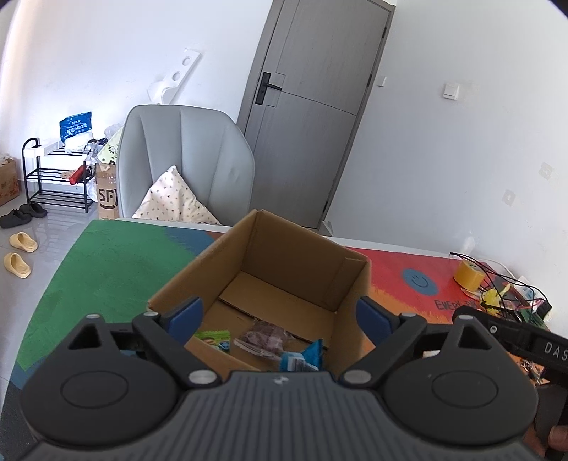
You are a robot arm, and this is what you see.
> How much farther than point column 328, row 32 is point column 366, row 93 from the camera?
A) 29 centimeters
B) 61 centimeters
A
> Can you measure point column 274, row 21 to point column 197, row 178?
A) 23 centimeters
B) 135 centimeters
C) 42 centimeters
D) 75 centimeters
B
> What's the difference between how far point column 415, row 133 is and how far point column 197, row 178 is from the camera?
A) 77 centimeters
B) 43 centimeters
B
